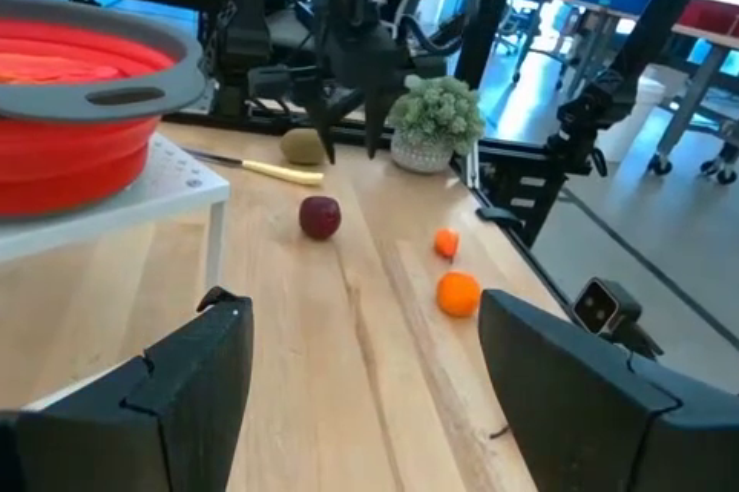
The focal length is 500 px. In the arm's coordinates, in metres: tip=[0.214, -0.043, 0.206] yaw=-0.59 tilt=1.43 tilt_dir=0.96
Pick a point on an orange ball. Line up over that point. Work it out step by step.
Orange ball: pixel (459, 290)
Spot straight below the gripper: below the picture
Error right in the picture ≈ 0.154 m
Error up in the picture ≈ 0.291 m
Picture right, in the arm's axes = (cos(yaw), sin(yaw)) = (cos(-0.59), sin(-0.59)) = (0.831, -0.556)
Picture up, in the arm's axes = (-sin(yaw), cos(yaw)) = (0.556, 0.831)
Move = error right · picture right + error up · picture up = 0.154 · (0.831, -0.556) + 0.291 · (0.556, 0.831) = (0.290, 0.156) m
Goal = tip + move = (0.214, -0.043) + (0.290, 0.156) = (0.504, 0.113) m
Length of the move = √(0.290² + 0.156²) = 0.329 m
Lined up already (within 0.02 m)? 0.329 ≥ 0.02, so no
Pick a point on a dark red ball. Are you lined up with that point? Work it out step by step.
Dark red ball: pixel (319, 215)
Spot straight below the gripper: below the picture
Error right in the picture ≈ 0.020 m
Error up in the picture ≈ 0.380 m
Picture right, in the arm's axes = (cos(yaw), sin(yaw)) = (cos(-0.59), sin(-0.59)) = (0.831, -0.556)
Picture up, in the arm's axes = (-sin(yaw), cos(yaw)) = (0.556, 0.831)
Move = error right · picture right + error up · picture up = 0.020 · (0.831, -0.556) + 0.380 · (0.556, 0.831) = (0.228, 0.305) m
Goal = tip + move = (0.214, -0.043) + (0.228, 0.305) = (0.442, 0.262) m
Length of the move = √(0.228² + 0.305²) = 0.381 m
Lined up (within 0.02 m)? 0.381 ≥ 0.02, so no
